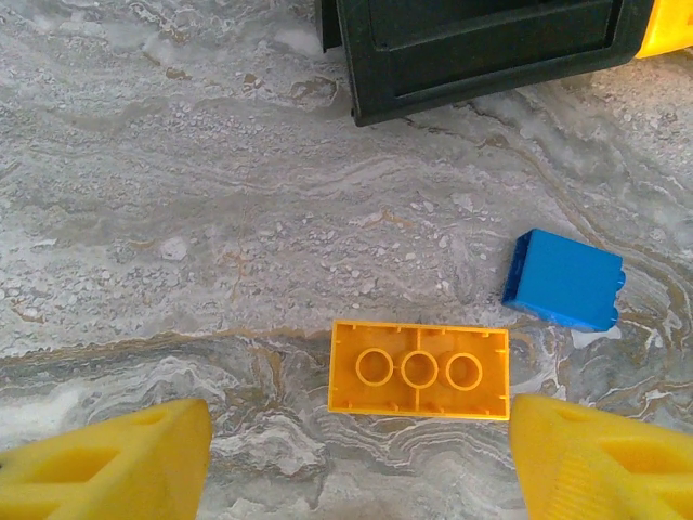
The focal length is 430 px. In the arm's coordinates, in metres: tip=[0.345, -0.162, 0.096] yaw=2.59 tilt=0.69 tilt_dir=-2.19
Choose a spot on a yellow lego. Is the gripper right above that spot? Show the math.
Yellow lego: pixel (391, 368)
Going straight down, the gripper lands at: (348, 400)
Offset right in the picture: about 0.015 m
Offset up in the picture: about 0.010 m
Picture right, in the arm's axes = (cos(yaw), sin(yaw)) = (cos(2.59), sin(2.59)) = (-0.852, 0.524)
Picture up, in the arm's axes = (-sin(yaw), cos(yaw)) = (-0.524, -0.852)
Move = offset right * picture right + offset up * picture up = 0.015 * (-0.852, 0.524) + 0.010 * (-0.524, -0.852) = (-0.018, -0.001) m
Target = tip + move = (0.345, -0.162) + (-0.018, -0.001) = (0.327, -0.163) m
Length of the move = sqrt((-0.018)^2 + (-0.001)^2) = 0.018 m
Lined up (within 0.02 m)? 0.018 < 0.02, so yes
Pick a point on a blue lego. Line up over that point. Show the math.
Blue lego: pixel (564, 281)
Going straight down, the gripper lands at: (348, 400)
Offset right in the picture: about 0.086 m
Offset up in the picture: about 0.043 m
Picture right, in the arm's axes = (cos(yaw), sin(yaw)) = (cos(2.59), sin(2.59)) = (-0.852, 0.524)
Picture up, in the arm's axes = (-sin(yaw), cos(yaw)) = (-0.524, -0.852)
Move = offset right * picture right + offset up * picture up = 0.086 * (-0.852, 0.524) + 0.043 * (-0.524, -0.852) = (-0.096, 0.008) m
Target = tip + move = (0.345, -0.162) + (-0.096, 0.008) = (0.249, -0.154) m
Length of the move = sqrt((-0.096)^2 + 0.008^2) = 0.096 m
Lined up to begin with (within 0.02 m)? 0.096 >= 0.02, so no
